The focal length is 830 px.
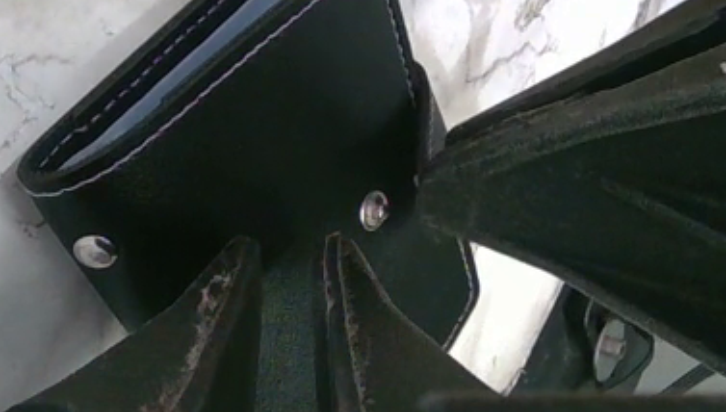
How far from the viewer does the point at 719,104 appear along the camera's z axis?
11.6 cm

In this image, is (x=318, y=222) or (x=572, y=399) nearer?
(x=572, y=399)

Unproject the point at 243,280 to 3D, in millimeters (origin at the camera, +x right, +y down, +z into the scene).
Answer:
(-17, 10, 121)

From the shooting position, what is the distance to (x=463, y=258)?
0.20 metres

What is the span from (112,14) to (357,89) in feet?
0.16

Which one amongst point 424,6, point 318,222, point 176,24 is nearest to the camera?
point 176,24

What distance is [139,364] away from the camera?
8.9 centimetres

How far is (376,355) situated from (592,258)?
7.1cm

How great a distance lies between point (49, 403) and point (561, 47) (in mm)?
239

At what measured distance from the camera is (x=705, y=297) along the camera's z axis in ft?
0.48

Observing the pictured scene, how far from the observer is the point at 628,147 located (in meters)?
0.13

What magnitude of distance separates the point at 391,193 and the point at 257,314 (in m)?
0.06

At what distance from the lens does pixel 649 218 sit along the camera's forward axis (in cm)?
14.0

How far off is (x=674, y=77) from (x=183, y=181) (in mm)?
78

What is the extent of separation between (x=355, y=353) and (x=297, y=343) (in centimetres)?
7.9

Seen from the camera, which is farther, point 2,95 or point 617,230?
point 617,230

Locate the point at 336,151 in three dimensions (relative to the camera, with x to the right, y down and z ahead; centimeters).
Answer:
(-0.5, -1.1, 16.4)

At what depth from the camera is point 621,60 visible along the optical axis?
0.467 ft

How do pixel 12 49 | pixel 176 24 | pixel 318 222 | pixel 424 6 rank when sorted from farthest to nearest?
pixel 424 6 > pixel 318 222 > pixel 176 24 > pixel 12 49

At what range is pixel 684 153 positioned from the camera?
12.9 cm

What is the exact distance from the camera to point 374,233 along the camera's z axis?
7.05 inches

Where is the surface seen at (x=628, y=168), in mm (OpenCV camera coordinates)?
(43, -6, 135)

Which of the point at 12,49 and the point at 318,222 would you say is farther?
the point at 318,222
